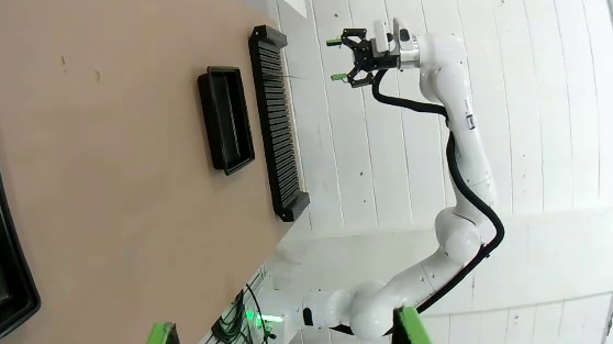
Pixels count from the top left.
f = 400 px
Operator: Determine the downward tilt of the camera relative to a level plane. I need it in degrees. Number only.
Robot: 14
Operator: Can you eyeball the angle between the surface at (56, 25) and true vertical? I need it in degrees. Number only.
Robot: 90
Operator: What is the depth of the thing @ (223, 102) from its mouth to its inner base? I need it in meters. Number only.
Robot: 0.03
